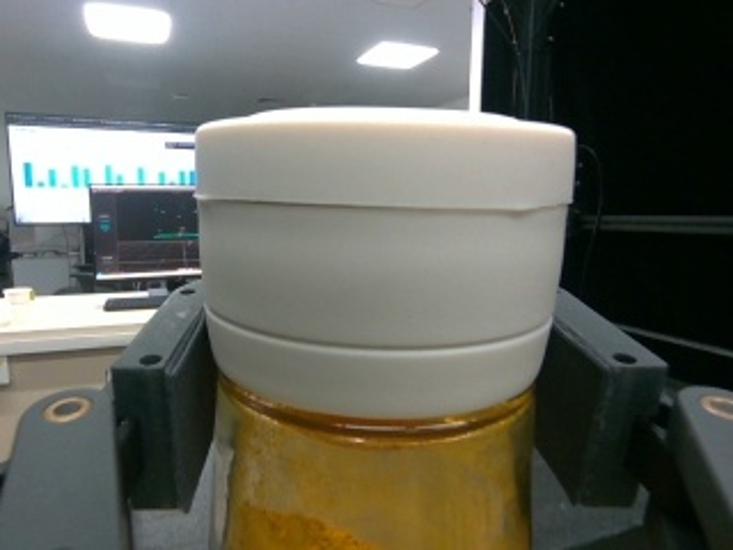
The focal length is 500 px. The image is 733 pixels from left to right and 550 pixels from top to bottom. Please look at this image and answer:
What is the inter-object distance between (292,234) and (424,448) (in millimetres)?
33

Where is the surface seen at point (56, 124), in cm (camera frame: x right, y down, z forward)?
(-223.4, -108.2, 339.3)

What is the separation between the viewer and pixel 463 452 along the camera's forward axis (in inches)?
2.71

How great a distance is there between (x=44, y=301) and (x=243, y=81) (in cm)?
282.1

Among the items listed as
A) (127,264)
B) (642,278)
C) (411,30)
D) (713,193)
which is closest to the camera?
(713,193)

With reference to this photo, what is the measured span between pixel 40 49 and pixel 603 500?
14.442 feet

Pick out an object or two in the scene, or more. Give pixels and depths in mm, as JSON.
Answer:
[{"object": "jar", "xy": [379, 333], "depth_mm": 61}]

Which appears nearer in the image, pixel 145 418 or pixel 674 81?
pixel 145 418

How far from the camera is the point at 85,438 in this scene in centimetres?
5.9

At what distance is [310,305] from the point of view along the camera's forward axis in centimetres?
6.1

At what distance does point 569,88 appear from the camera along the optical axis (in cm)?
119.5

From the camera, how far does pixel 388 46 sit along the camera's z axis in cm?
330.1

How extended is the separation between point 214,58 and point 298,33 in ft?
2.365

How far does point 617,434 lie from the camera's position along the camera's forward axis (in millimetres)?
74

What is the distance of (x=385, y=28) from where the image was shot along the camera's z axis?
318.6 centimetres

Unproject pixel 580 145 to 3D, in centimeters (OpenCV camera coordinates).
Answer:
(48.7, -29.6, 117.9)

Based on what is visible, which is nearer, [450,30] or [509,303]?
[509,303]

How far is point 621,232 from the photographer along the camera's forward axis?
1142 mm
